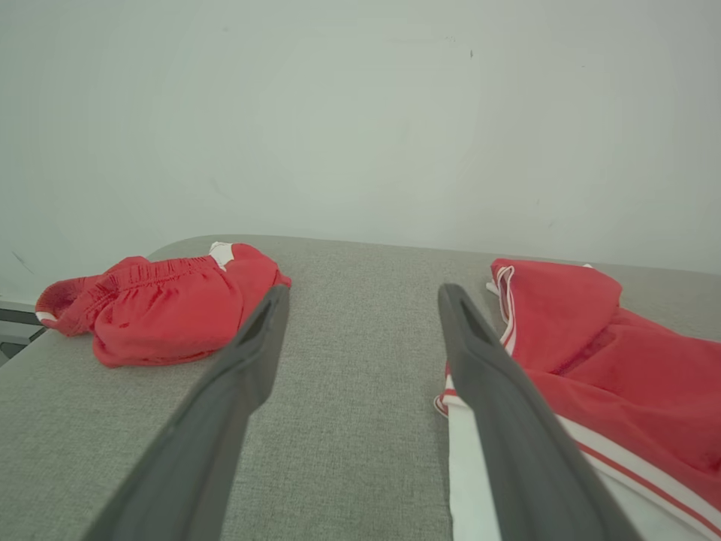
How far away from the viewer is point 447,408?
0.237m

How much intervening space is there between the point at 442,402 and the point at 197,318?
0.575 ft

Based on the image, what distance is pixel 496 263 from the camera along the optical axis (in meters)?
0.366

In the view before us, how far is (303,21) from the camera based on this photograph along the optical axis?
530mm

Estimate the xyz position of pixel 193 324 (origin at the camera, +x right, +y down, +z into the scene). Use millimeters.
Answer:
(-114, 37, 247)

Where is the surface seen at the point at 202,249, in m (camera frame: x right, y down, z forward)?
(-0.202, -0.028, 0.467)

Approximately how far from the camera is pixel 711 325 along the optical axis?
34.3 cm

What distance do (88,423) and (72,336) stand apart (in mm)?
115

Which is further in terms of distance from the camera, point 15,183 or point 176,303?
point 15,183

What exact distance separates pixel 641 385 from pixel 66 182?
0.875 metres

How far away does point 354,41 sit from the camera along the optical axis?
53.5 centimetres

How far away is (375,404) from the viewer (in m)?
0.244

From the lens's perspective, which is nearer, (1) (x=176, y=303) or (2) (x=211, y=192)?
(1) (x=176, y=303)

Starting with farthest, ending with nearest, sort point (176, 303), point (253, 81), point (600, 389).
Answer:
point (253, 81), point (176, 303), point (600, 389)

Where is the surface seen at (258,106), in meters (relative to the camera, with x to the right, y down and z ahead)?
(-0.159, -0.258, 0.581)

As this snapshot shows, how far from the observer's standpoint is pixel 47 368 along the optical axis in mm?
274

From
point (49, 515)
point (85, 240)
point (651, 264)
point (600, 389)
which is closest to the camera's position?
point (49, 515)

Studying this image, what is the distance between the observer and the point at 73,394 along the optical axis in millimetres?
251

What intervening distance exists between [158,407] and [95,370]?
7.5 cm

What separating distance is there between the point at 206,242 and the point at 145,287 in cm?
23.4

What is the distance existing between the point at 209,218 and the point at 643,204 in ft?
2.431

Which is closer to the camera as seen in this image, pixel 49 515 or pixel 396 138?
pixel 49 515

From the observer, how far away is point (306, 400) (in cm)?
24.5
